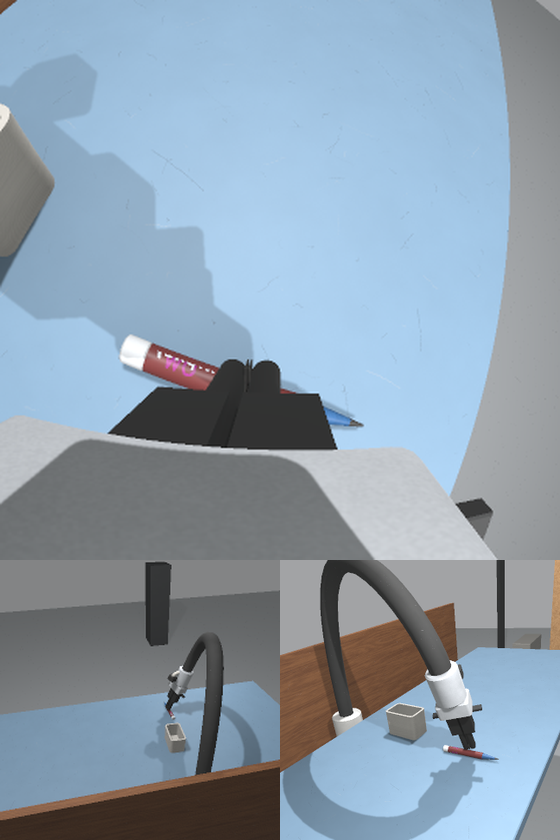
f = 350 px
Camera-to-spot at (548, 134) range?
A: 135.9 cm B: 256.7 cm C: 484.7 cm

A

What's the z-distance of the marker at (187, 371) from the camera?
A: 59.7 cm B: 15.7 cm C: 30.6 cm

B

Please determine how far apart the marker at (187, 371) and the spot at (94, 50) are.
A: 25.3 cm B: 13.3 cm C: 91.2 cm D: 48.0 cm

A

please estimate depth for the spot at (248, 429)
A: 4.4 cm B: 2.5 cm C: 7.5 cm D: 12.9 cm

C

